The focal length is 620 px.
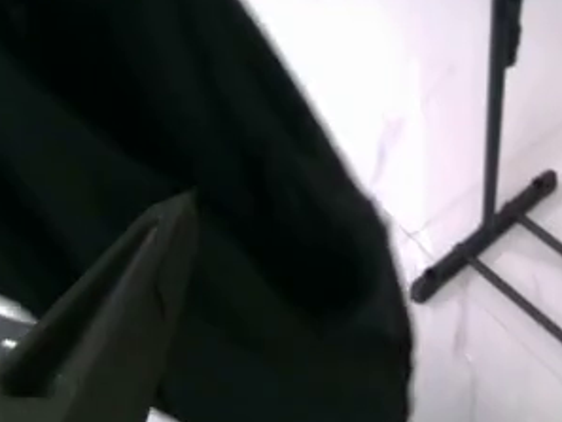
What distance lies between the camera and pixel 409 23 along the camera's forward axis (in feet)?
5.326

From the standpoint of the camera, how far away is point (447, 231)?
4.086 ft

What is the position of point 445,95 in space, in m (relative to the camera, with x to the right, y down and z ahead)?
(0.401, -0.281, 1.455)

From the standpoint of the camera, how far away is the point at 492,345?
108.4 cm

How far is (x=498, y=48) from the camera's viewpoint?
0.826 metres

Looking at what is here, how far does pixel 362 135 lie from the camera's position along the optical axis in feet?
4.757

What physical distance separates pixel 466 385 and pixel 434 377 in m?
0.059

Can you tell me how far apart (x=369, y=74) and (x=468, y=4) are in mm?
351

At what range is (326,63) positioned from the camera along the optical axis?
63.47 inches

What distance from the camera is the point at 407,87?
149.7cm

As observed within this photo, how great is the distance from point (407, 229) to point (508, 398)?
1.318ft

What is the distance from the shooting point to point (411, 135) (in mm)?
1414

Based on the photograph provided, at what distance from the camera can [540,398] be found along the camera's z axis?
101.0cm

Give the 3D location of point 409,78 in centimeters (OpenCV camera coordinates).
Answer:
(32.5, -33.2, 151.6)

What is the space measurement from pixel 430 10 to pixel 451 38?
128 millimetres

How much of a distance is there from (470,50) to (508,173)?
398 mm

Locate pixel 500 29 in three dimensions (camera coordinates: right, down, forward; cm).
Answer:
(29.8, -24.7, 80.2)
